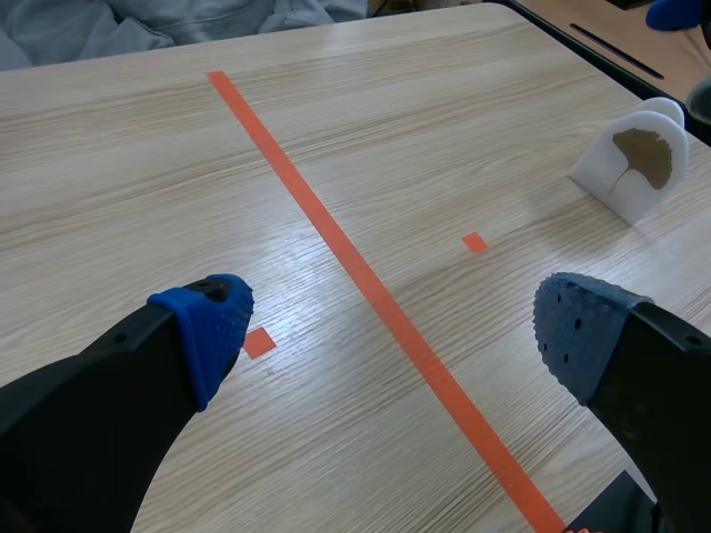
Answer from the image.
Less than 30 centimeters from the camera: is that where the white ginkgo card @ [637, 160] is?
Answer:
no
what depth is pixel [379, 279] at
Use centimeters. Digits only.
Answer:
36.6
Distance of pixel [331, 44] from camera < 100 centimeters?
Answer:
yes
Depth reading at pixel [44, 44] (centimeters)? Digits only.
Answer:
61.4
the camera and pixel [64, 141] more than 20 centimeters apart?
Answer:
yes
Please report the distance between the lens and pixel [109, 301]. Use centimeters. Digits only.
Answer:
31.5
Need depth of pixel [523, 197] from the camera. Use centimeters. Digits only.
Answer:
45.8
